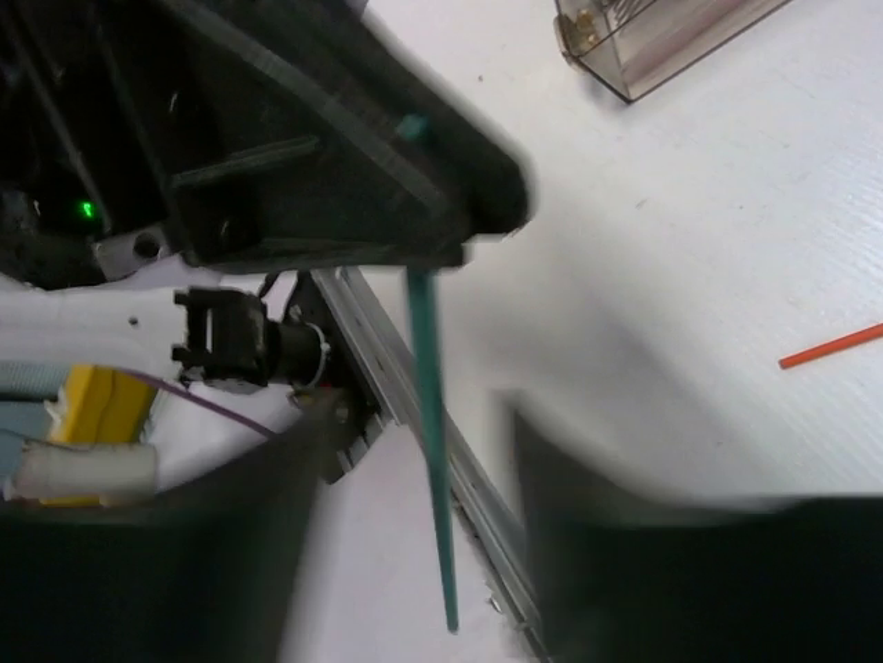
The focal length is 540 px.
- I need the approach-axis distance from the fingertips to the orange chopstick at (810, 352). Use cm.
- 7.2 centimeters.
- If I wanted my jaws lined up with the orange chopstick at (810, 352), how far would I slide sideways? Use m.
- Right by 0.177 meters.
